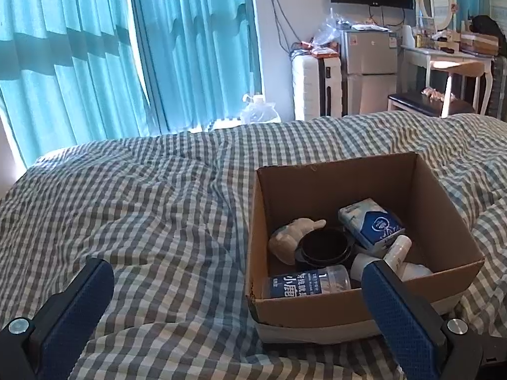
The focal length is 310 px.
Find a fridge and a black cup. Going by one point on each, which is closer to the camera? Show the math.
Fridge: at (368, 54), depth ≈ 182.6 cm
Black cup: at (327, 246), depth ≈ 33.8 cm
Compare the depths: 33.8 < 182.6
Closer to the camera: black cup
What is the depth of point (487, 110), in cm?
192.9
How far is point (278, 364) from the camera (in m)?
0.23
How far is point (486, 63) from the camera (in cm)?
170.2
